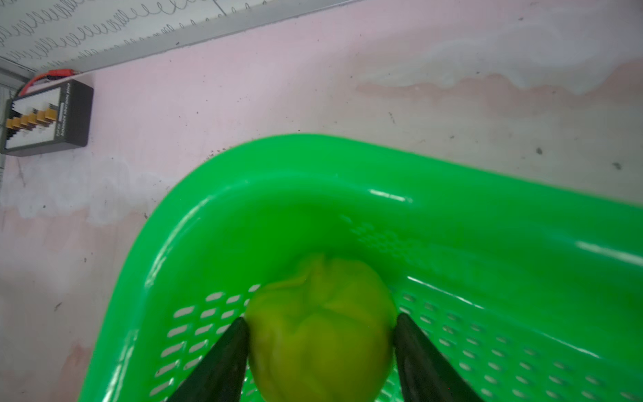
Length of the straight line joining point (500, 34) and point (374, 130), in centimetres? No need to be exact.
approximately 9 centimetres
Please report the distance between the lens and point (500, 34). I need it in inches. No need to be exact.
approximately 5 inches
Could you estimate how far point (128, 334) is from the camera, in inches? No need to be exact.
approximately 3 inches
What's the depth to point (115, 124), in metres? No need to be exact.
approximately 0.24 metres
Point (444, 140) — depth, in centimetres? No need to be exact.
approximately 14 centimetres
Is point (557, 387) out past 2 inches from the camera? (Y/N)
Y
